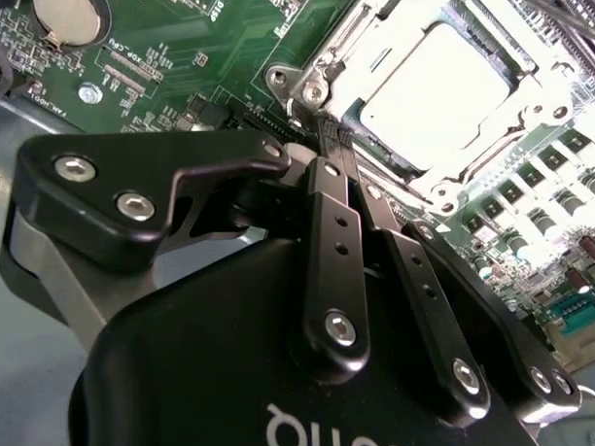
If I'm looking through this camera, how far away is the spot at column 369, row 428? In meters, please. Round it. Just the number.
0.06
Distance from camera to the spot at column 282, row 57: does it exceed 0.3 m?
no
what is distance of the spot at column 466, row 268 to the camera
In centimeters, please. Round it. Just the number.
12
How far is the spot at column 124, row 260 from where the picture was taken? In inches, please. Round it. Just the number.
3
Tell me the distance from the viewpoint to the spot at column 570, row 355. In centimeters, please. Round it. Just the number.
21
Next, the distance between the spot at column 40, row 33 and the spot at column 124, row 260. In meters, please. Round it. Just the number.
0.11
